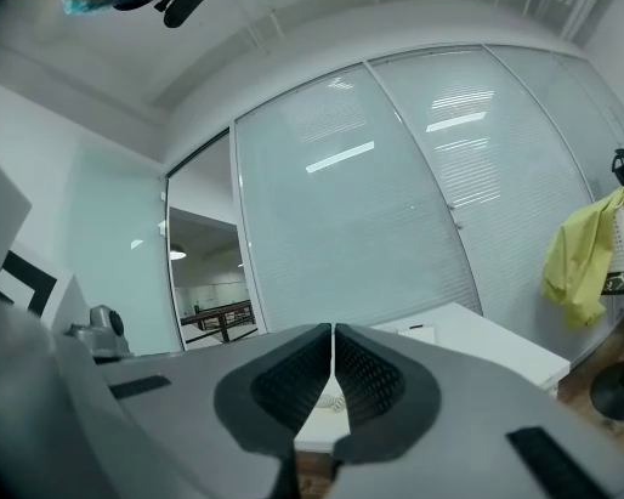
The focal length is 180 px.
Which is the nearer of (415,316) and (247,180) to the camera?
(415,316)

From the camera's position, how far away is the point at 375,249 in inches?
31.96

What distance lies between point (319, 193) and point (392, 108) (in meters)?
0.667

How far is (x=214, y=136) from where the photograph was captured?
1314 mm

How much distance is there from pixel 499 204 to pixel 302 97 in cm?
136.4

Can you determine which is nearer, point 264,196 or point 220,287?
point 264,196

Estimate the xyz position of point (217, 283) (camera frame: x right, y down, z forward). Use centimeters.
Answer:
(-159.5, 58.3, 298.0)

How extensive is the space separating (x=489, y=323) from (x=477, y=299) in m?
0.358

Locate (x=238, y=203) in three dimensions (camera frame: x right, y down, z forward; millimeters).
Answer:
(-468, -285, 1112)

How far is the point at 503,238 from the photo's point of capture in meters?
0.585

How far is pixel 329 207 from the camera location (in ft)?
2.975

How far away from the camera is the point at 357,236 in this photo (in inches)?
33.33

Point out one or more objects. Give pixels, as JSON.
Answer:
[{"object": "cord", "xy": [332, 401]}]

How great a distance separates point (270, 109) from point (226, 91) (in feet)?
2.514

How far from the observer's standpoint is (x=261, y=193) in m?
1.069

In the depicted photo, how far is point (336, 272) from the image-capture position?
87.1cm

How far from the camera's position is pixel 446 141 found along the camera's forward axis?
2.300ft

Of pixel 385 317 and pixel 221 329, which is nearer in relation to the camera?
pixel 385 317
